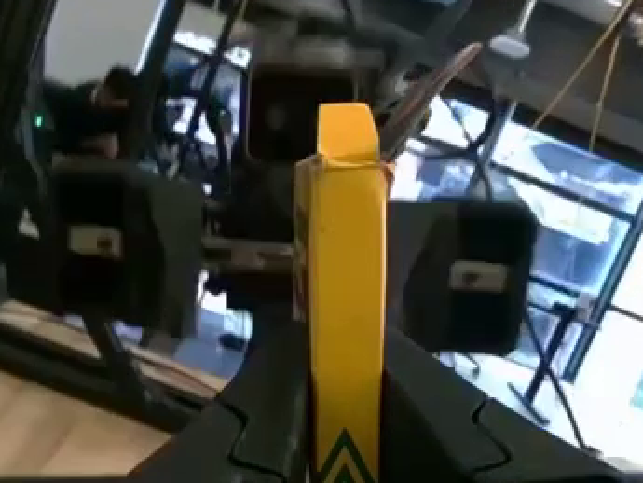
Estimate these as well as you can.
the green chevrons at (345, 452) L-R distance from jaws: Left by 3 millimetres.
